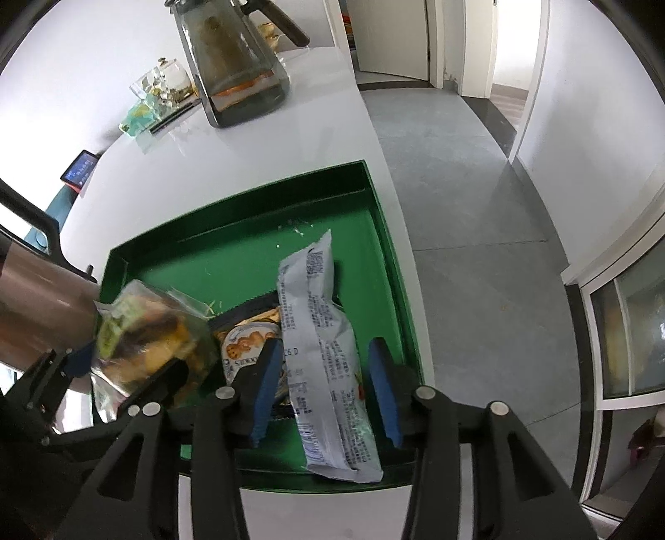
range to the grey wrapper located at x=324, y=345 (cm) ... 14
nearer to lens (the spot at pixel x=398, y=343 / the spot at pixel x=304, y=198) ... spot at pixel x=398, y=343
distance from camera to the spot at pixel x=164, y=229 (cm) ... 21
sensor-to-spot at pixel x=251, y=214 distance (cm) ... 22
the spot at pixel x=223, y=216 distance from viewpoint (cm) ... 21
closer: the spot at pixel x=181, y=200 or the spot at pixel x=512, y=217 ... spot at pixel x=181, y=200
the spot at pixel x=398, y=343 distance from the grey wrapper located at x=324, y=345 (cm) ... 5
